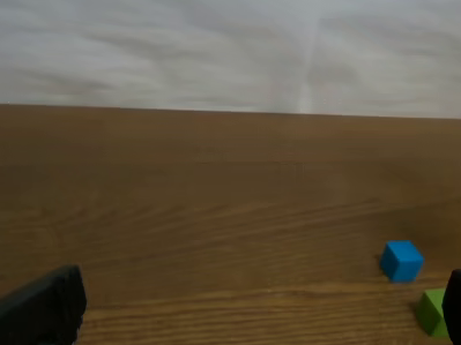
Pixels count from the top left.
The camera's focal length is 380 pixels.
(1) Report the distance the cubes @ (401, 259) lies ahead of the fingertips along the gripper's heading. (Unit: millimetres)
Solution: 206
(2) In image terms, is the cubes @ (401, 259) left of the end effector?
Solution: no
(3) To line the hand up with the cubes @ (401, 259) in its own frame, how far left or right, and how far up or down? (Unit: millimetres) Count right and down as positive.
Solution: 120, 171
